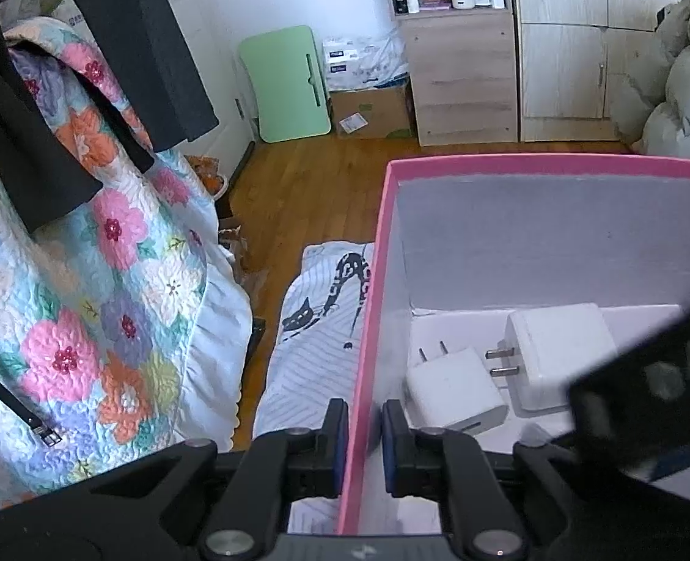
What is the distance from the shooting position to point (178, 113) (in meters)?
0.732

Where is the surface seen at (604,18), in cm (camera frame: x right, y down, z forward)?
(100.7, -105.5, 135.3)

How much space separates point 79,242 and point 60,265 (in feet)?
0.240

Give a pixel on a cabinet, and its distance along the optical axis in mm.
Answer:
(462, 74), 1693 mm

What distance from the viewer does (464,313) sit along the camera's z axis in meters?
0.274

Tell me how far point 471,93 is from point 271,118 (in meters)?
1.051

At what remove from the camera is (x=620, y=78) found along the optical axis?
1.509 m

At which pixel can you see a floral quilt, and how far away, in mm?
(68, 318), 612 mm

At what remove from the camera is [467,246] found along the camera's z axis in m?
0.237

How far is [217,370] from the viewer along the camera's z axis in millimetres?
1023

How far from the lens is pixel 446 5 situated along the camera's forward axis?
1.566m

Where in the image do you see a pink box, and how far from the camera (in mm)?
[539,162], 196 mm

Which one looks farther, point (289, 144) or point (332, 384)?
point (289, 144)

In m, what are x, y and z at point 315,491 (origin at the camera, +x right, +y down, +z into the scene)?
(-0.006, 0.045, 0.089)

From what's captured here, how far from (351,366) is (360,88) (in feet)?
6.260

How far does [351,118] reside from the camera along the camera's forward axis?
6.726 ft

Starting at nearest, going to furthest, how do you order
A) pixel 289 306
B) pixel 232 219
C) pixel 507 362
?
1. pixel 507 362
2. pixel 289 306
3. pixel 232 219

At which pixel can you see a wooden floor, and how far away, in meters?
[307,190], 1.864 meters

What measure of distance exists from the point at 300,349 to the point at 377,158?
1.784 meters

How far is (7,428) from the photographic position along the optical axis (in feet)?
1.706

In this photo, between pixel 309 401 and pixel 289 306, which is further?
pixel 289 306
